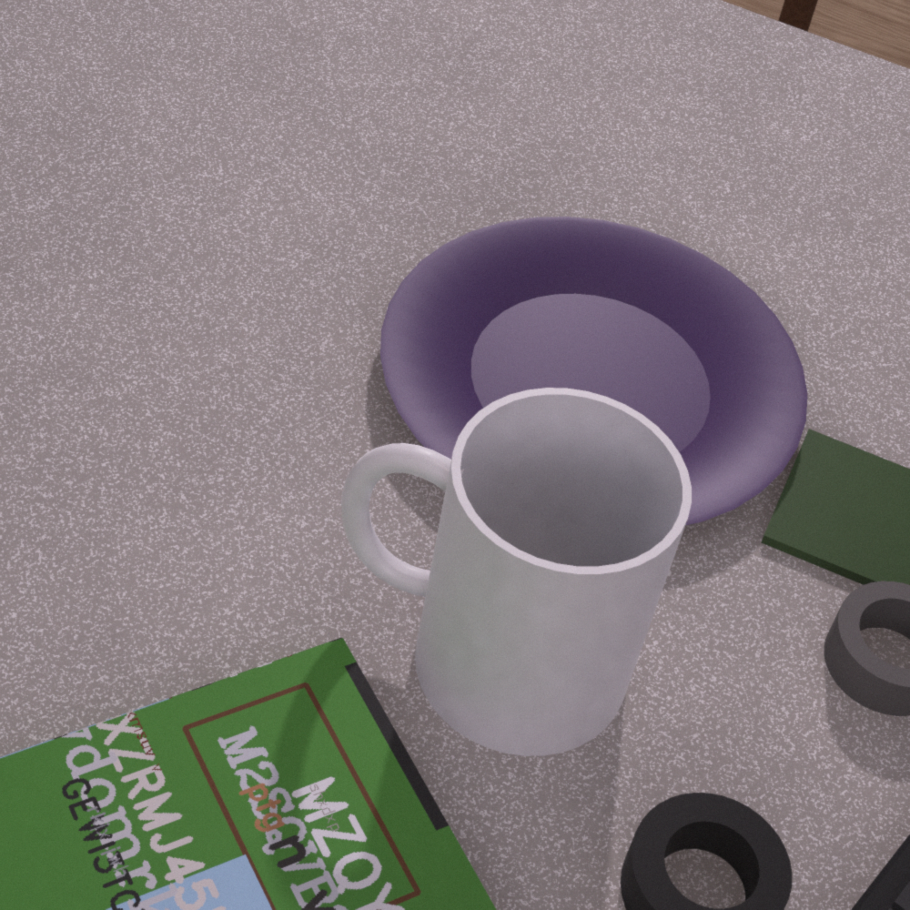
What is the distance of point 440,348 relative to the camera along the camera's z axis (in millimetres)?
751

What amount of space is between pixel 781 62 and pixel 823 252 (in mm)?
144

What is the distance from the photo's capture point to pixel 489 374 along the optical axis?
75.3 cm

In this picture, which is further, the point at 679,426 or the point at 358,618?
the point at 679,426

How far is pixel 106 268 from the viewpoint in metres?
0.771

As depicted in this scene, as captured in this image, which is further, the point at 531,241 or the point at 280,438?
the point at 531,241

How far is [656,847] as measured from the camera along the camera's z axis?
59.8 cm

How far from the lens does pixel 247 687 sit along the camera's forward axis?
628 mm

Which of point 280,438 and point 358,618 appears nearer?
point 358,618

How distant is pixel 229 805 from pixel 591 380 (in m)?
0.255

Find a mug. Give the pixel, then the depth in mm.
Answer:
[516,611], 578 mm

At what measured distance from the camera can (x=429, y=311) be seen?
762 mm

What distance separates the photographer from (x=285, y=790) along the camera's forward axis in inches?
23.74

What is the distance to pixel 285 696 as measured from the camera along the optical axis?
62.7 cm

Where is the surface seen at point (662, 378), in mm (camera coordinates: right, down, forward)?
(88, -33, 764)

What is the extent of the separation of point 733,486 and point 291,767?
218mm

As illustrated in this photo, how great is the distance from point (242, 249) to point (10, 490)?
0.539 ft

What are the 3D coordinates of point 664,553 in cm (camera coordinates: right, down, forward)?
(6.6, 3.1, 57.1)
